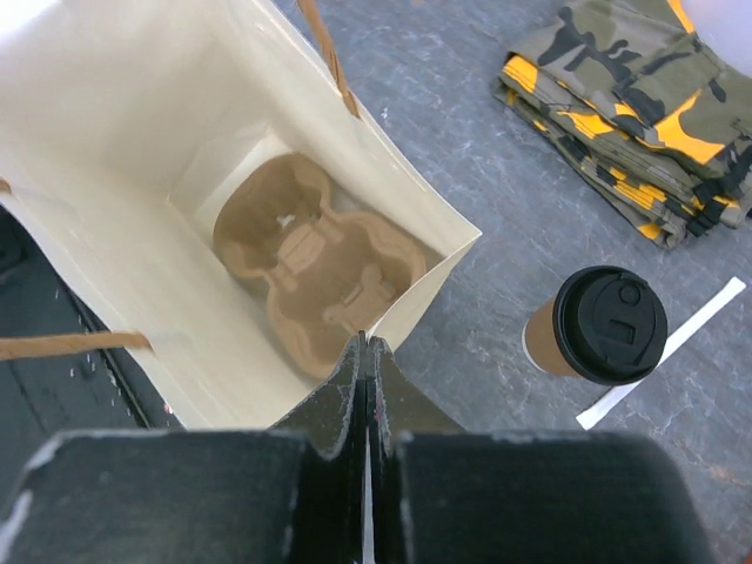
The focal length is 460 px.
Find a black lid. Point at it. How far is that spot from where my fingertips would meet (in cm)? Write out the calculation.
Where the fingertips would meet: pixel (367, 347), depth ~ 14.9 cm
Black lid: pixel (609, 316), depth ~ 32.8 cm
Forward = object depth - fingertip depth = 32.8 - 14.9 = 17.9 cm
Right of the fingertips ~ 17.1 cm
Down from the fingertips ~ 0.3 cm
Distance = sqrt(forward**2 + right**2 + down**2) = sqrt(17.9**2 + 17.1**2 + 0.3**2) = 24.8 cm
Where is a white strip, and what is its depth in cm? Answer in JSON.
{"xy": [591, 416], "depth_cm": 41.5}
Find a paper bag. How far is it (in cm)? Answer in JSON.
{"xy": [145, 108], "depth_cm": 26.6}
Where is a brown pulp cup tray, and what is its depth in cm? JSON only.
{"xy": [335, 269], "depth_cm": 32.4}
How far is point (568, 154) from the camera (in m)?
0.476
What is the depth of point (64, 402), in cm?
36.5
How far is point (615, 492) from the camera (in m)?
0.031
